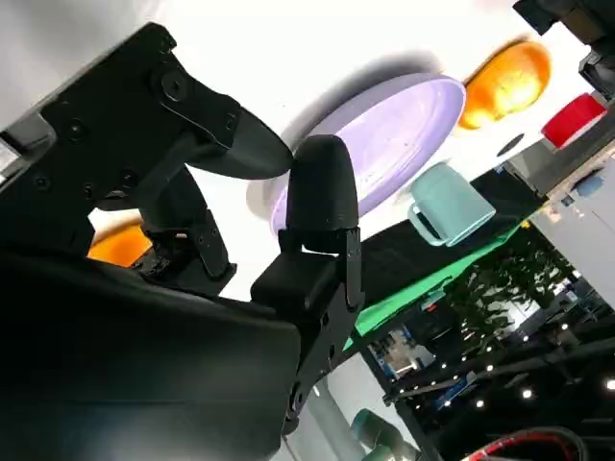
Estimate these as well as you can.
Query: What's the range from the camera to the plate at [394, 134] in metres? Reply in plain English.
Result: The depth is 0.345 m.
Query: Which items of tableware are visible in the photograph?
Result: A plate and a mug.
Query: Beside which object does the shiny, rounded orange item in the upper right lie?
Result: The rounded orange item lies next to the lavender plate.
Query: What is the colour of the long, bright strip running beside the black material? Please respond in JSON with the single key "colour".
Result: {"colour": "green"}
